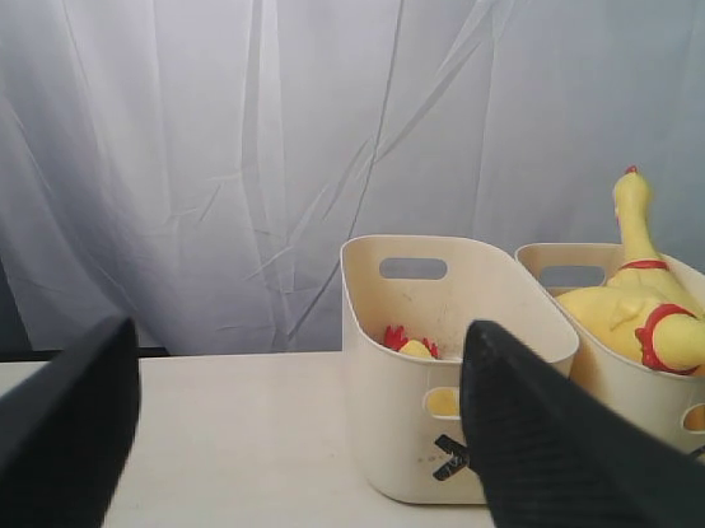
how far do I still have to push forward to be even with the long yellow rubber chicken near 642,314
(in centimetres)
31.0 centimetres.
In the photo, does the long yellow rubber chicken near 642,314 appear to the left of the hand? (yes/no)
No.
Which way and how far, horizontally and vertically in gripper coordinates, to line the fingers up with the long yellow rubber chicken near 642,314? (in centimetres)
Right: 25.6 centimetres, then down: 17.8 centimetres.
